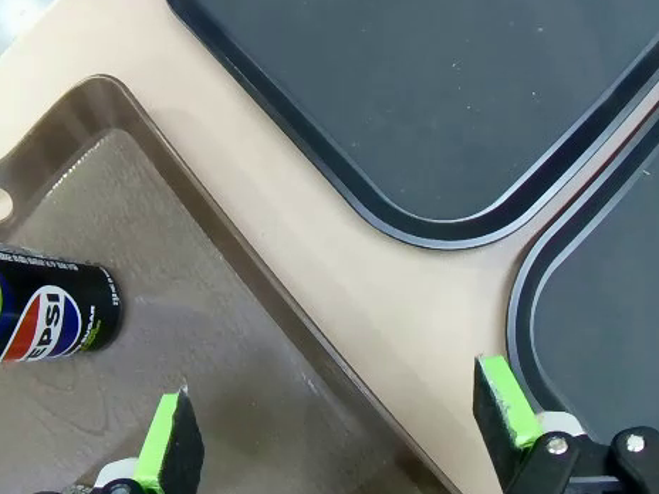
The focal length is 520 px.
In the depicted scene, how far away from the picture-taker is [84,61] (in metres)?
0.279

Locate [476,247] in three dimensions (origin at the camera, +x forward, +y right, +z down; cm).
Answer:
(24.0, 7.0, 0.1)

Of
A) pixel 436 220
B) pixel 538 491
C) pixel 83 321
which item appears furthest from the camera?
pixel 436 220

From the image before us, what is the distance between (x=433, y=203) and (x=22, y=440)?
271 millimetres

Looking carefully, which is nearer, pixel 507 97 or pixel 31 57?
pixel 507 97

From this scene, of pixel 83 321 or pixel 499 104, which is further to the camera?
pixel 499 104

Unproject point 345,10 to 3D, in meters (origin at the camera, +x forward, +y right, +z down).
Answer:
(0.258, 0.010, -0.127)

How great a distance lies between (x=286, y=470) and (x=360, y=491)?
0.038m

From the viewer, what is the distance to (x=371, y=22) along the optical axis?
256 millimetres

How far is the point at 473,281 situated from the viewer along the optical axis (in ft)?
0.788

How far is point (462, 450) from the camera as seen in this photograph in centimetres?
23.3

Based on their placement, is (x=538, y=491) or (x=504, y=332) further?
(x=504, y=332)

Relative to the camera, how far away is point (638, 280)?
0.228 metres

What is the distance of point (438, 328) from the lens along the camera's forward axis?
240mm

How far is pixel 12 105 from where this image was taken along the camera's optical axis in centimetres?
28.3

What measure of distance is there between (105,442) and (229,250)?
12.8cm

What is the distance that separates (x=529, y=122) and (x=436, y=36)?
0.066 metres

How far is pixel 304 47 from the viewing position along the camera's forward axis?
25.9 centimetres

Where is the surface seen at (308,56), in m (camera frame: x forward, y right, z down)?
(0.258, -0.010, -0.100)

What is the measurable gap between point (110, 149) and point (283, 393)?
161mm

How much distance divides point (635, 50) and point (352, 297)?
0.207 meters

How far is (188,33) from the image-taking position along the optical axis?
10.66 inches

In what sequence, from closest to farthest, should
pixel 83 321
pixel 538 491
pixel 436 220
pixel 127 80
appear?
1. pixel 538 491
2. pixel 83 321
3. pixel 436 220
4. pixel 127 80
